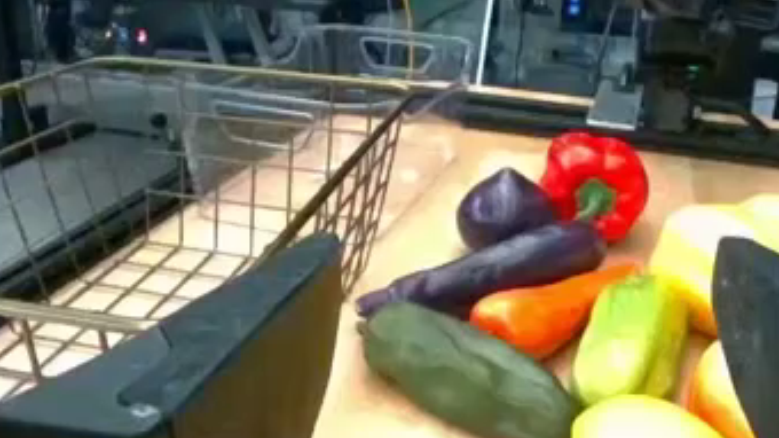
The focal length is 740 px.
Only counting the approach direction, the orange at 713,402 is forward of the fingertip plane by 17 cm.
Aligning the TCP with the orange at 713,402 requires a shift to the right.
